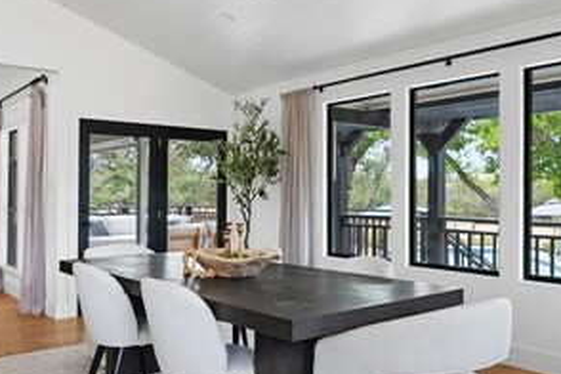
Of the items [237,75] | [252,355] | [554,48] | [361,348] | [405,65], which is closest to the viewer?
[361,348]

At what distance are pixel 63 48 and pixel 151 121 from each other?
114cm

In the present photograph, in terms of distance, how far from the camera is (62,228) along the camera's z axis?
5604 mm

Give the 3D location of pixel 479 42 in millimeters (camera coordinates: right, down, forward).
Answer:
(1521, -1097, 4366)

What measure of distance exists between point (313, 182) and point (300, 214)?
14.0 inches

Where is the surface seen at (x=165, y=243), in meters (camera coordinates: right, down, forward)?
(-1.30, 0.64, 6.39)

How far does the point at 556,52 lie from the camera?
392cm

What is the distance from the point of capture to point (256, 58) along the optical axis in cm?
569

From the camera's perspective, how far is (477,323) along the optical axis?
196 centimetres

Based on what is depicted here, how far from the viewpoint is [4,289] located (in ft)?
23.0

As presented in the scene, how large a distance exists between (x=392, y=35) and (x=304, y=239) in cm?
214

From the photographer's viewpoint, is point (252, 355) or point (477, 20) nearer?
point (252, 355)

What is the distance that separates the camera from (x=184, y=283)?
2875mm

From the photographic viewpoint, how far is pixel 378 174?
5.37m

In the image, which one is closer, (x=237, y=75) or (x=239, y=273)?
(x=239, y=273)

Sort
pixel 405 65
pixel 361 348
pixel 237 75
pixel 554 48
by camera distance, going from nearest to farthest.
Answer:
pixel 361 348 → pixel 554 48 → pixel 405 65 → pixel 237 75

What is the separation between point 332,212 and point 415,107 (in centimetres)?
139

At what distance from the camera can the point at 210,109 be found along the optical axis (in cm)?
668

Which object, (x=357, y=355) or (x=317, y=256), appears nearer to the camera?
(x=357, y=355)

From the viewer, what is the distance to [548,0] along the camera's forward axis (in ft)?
12.3

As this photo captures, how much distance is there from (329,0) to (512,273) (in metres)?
2.43

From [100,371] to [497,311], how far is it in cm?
285

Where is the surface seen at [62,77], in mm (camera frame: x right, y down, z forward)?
(-2143, -1073, 5575)
